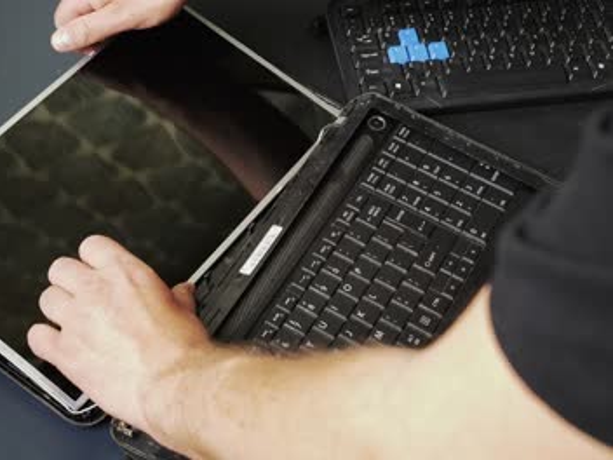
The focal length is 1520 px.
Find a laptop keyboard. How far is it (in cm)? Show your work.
Position in the image: (390, 251)
Endpoints: (282, 349), (485, 164)
Apparent span = √((485 − 282)² + (349 − 164)²) = 275 px
Actual span ≈ 23.0 cm
Depth = focal length × actual span ÷ apparent span = 1520 × 23.0 ÷ 275 = 127.1 cm
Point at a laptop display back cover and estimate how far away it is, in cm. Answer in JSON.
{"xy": [133, 196], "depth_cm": 134.6}
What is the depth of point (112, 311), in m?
1.262
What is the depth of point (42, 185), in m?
1.343
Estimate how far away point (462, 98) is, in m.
1.411
